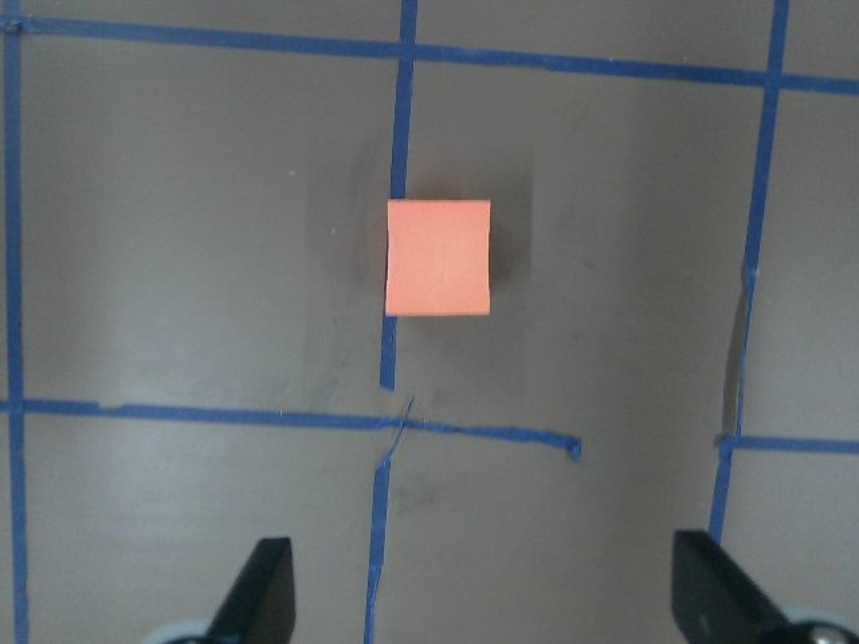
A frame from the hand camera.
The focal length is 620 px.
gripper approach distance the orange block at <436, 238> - 199 millimeters.
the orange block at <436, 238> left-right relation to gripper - Left.
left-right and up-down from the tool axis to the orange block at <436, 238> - Left by 11 millimeters, up by 86 millimeters.
